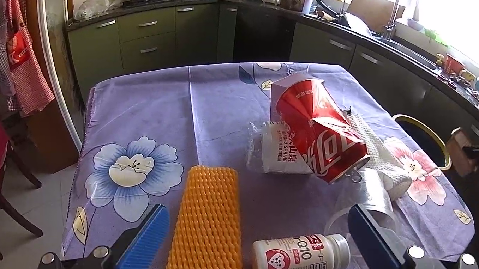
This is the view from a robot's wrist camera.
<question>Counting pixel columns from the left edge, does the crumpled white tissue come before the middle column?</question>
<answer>no</answer>
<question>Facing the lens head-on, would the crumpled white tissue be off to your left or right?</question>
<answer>left</answer>
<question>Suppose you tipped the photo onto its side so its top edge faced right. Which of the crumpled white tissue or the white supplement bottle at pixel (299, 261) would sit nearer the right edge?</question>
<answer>the crumpled white tissue</answer>
